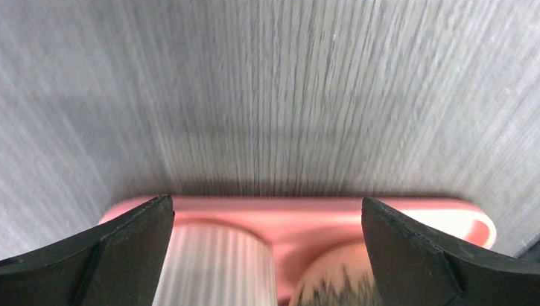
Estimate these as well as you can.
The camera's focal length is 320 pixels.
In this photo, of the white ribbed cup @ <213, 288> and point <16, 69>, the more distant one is the white ribbed cup @ <213, 288>.
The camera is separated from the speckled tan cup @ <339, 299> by 16 cm.
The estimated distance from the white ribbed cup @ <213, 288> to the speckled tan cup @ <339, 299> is 6 cm.
